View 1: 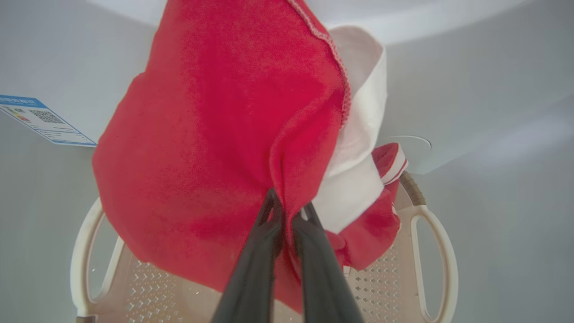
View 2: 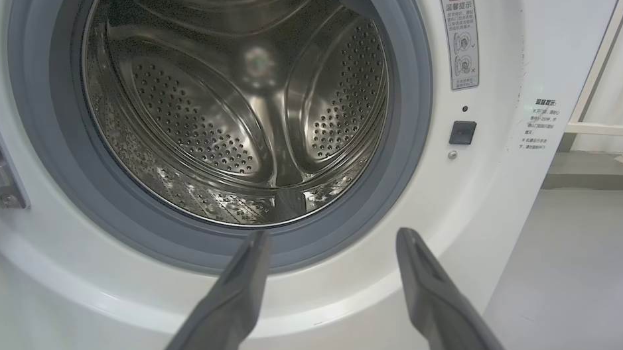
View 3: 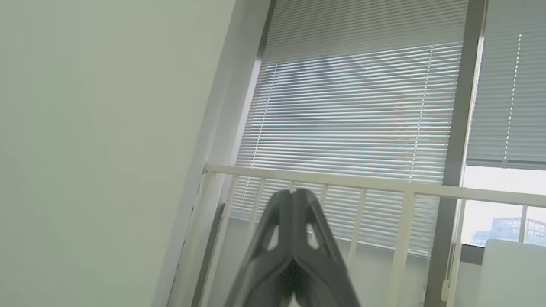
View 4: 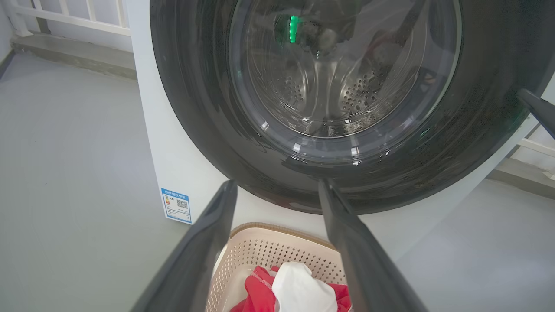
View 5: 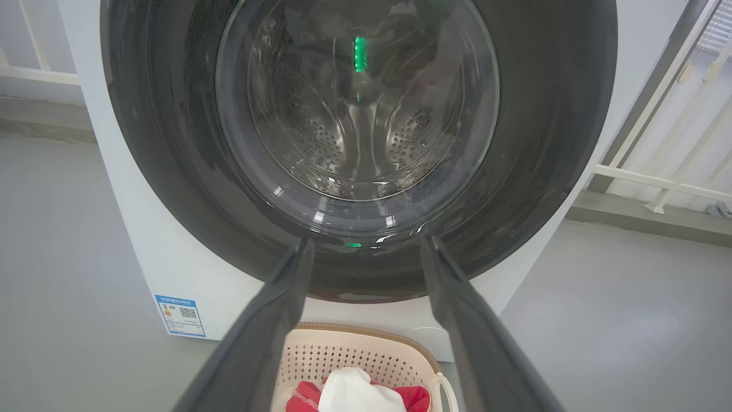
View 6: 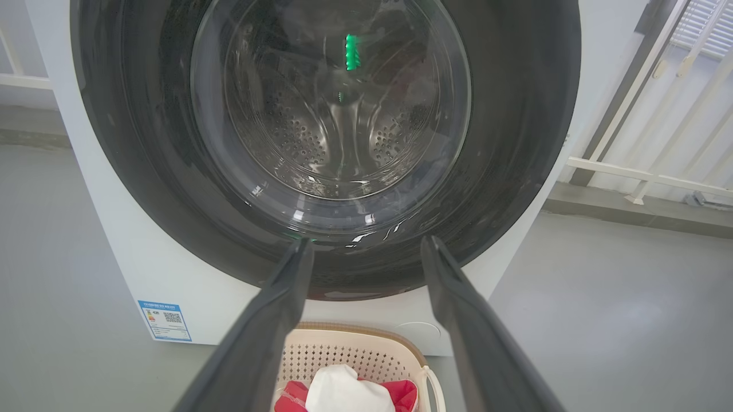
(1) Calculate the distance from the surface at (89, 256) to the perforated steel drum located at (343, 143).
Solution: around 75.3cm
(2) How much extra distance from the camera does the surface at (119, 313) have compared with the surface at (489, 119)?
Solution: around 26.7cm
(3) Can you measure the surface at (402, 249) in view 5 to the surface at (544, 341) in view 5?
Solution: around 54.6cm
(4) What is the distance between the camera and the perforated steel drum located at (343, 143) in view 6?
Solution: around 35.8cm
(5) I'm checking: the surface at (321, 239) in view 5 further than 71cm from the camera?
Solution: no
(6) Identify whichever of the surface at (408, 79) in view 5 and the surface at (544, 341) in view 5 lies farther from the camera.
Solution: the surface at (544, 341) in view 5
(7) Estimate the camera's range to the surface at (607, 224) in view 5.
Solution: around 124.2cm
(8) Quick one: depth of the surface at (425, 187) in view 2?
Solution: around 31.1cm
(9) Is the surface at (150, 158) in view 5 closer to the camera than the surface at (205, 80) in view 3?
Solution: yes
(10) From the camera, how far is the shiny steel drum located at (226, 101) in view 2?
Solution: around 54.4cm
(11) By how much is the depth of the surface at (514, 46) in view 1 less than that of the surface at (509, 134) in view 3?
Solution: 150.5cm
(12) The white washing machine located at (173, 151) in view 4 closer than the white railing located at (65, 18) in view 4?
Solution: yes
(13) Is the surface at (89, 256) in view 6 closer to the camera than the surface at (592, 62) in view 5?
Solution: no
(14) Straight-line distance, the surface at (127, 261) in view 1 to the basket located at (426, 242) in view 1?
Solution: around 39.9cm
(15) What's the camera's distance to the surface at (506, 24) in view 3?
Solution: around 178.7cm
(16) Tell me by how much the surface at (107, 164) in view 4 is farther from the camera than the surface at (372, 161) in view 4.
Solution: around 34.4cm
